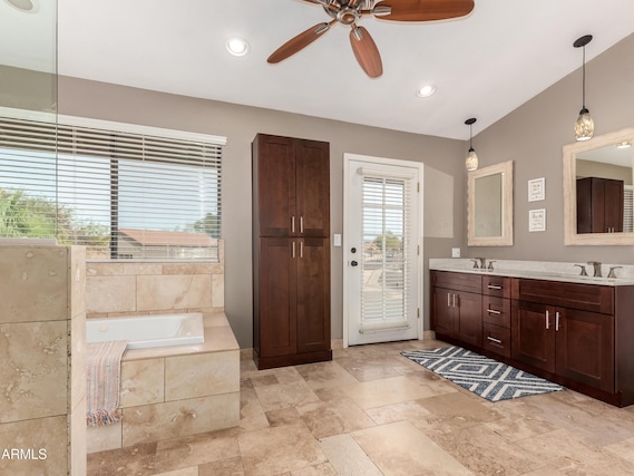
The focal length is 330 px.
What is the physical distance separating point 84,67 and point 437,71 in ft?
10.1

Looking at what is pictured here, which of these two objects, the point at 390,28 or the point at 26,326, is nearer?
the point at 26,326

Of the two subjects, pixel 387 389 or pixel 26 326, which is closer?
pixel 26 326

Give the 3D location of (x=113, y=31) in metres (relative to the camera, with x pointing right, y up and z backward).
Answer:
(-1.50, 1.52, -2.48)

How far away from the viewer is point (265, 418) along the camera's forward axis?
89.1 inches

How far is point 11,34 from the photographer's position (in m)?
0.99

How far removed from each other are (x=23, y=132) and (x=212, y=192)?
228cm

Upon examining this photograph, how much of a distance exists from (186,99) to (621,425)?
4295mm

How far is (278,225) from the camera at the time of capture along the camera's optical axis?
3191mm

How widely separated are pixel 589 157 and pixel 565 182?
28 cm

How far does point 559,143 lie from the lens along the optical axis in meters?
3.27

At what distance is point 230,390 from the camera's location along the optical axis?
217cm

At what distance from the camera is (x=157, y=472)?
174 centimetres

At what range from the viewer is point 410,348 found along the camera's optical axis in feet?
12.5

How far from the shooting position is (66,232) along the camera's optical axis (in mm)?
2890

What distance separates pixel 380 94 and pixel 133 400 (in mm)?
3295

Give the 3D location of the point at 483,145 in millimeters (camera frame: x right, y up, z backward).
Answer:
(2112, 1175, -4178)

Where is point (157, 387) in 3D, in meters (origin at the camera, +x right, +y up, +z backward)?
(-0.96, -0.91, -2.03)

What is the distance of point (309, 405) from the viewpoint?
2.45 meters

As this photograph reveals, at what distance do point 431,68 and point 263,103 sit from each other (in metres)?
1.66

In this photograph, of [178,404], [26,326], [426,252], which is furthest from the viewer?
[426,252]

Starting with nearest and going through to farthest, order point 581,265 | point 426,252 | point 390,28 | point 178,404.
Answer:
point 178,404 < point 390,28 < point 581,265 < point 426,252
